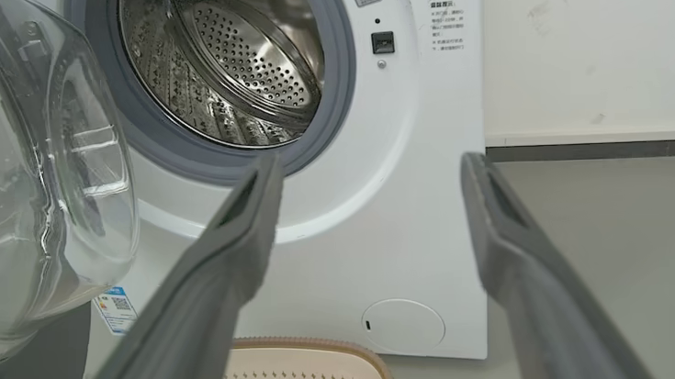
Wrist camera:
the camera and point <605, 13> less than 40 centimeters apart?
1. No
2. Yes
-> 1
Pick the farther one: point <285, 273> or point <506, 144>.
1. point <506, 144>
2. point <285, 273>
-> 1
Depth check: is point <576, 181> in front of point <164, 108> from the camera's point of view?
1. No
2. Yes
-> 1
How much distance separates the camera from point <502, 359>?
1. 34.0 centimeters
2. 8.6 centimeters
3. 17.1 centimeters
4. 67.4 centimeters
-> 4
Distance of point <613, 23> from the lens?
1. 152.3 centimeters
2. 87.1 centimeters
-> 2
